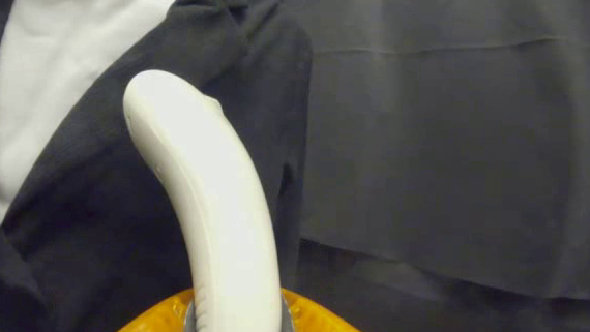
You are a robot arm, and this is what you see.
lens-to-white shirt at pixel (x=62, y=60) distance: 15.1 centimeters
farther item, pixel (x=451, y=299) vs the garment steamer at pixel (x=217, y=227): pixel (x=451, y=299)
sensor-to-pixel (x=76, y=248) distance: 15.2 centimeters
